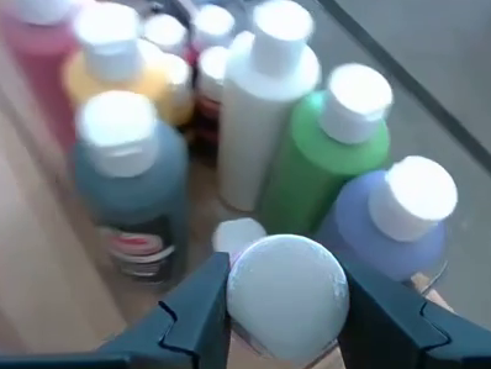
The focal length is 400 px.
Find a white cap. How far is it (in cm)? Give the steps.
Pixel: (413, 200)
Endpoints: (381, 230), (444, 167)
Span in pixels = sqrt((444 - 381)**2 + (230 - 167)**2) = 89 px
Actual span ~ 3.4 cm
Depth = focal length * actual span / span in pixels = 400 * 3.4 / 89 = 15.3 cm
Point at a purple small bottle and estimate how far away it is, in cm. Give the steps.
Pixel: (383, 226)
Endpoints: (341, 191), (445, 233)
Span in pixels = sqrt((445 - 341)**2 + (233 - 191)**2) = 112 px
Actual span ~ 4.7 cm
Depth = focal length * actual span / span in pixels = 400 * 4.7 / 112 = 16.8 cm
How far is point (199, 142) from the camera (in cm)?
31.5
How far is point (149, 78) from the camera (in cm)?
19.4
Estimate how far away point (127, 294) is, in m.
0.285
